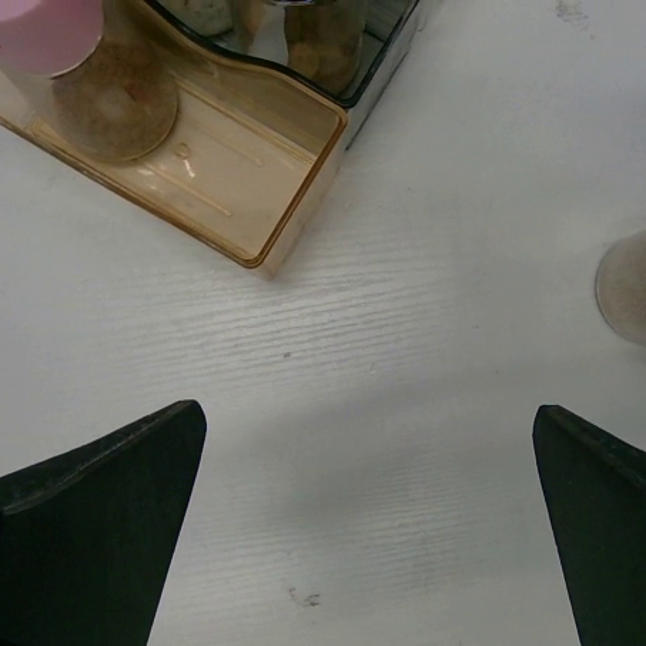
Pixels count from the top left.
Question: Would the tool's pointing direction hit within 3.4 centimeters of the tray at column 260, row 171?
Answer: No

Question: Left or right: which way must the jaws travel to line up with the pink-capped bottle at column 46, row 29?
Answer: Left

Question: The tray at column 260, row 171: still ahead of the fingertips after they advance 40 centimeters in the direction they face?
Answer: No

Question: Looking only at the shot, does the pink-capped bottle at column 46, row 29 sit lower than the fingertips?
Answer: No

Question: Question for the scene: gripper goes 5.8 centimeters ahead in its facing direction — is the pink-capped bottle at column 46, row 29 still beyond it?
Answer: Yes

